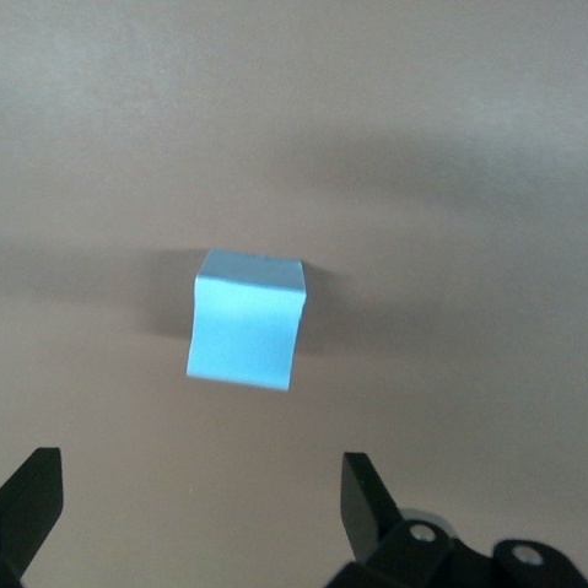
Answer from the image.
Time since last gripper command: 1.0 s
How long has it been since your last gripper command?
It has been 1.0 s since the last gripper command.

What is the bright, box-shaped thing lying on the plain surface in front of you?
It is a light blue block.

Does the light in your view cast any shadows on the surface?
Yes, soft shadows fall on the surface.

How far to the side of the end effector does the blue block @ x=248, y=321 lie in mm? Answer in a sentence.
My estimate is 19 mm right.

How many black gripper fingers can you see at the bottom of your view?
You can see two black gripper fingers.

I'm the arm. In my wrist camera, how far is the blue block @ x=248, y=321 above or below where I'm pointing in mm? Tell me briefly.
Should be 42 mm up.

